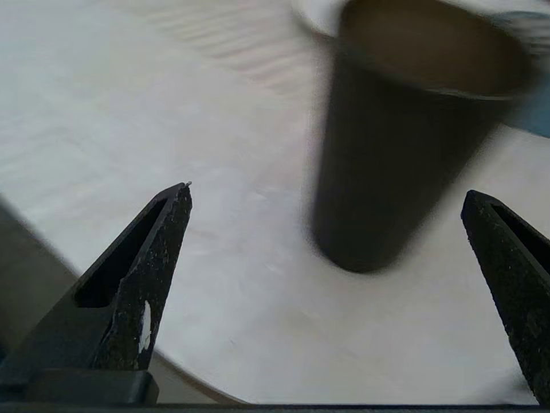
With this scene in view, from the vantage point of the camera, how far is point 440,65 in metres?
0.16

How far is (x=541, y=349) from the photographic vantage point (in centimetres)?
8.4

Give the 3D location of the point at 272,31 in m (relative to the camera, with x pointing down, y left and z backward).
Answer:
(-0.188, 0.002, -0.405)

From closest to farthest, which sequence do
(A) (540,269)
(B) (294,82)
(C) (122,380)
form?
(C) (122,380) < (A) (540,269) < (B) (294,82)

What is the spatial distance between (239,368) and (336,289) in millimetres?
63

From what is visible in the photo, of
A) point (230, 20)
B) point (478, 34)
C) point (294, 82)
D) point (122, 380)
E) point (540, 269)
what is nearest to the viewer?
point (122, 380)

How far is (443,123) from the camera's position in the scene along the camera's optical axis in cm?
12.0

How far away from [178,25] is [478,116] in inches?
14.30

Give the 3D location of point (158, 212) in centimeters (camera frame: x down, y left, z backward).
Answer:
(0.2, 3.7, -12.3)

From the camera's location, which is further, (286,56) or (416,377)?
(286,56)

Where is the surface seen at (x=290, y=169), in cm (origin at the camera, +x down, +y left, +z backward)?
(-2.5, -1.1, -25.9)

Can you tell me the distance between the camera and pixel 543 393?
3.25 inches

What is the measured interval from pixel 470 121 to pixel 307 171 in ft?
0.48

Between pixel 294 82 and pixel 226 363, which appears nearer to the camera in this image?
pixel 226 363

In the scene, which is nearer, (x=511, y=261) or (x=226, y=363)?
(x=511, y=261)

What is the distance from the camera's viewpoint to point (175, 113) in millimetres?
293

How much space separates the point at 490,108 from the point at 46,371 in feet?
0.44

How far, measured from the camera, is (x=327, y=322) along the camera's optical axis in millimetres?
182

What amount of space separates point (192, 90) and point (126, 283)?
0.26 m

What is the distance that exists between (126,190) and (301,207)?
10.7 cm

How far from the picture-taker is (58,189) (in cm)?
22.9

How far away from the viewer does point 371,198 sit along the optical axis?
0.517ft

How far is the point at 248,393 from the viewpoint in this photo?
0.518ft
